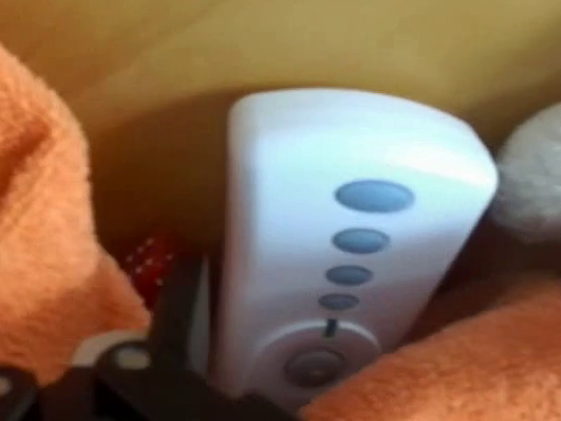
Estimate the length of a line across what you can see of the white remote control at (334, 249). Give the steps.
Real span: about 5.2 cm
Opposite edges: (227, 242), (453, 258)
Span in the image = sqrt((453 - 227)^2 + (258 - 242)^2) = 227 px
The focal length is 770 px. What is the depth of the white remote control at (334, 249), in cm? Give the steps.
Depth = focal length * real span / span in the image = 770 * 5.2 / 227 = 17.6 cm
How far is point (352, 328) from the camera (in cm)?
18.7
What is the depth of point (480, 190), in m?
0.167
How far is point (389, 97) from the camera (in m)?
0.181
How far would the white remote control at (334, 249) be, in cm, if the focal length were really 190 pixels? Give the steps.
Depth = focal length * real span / span in the image = 190 * 5.2 / 227 = 4.4 cm
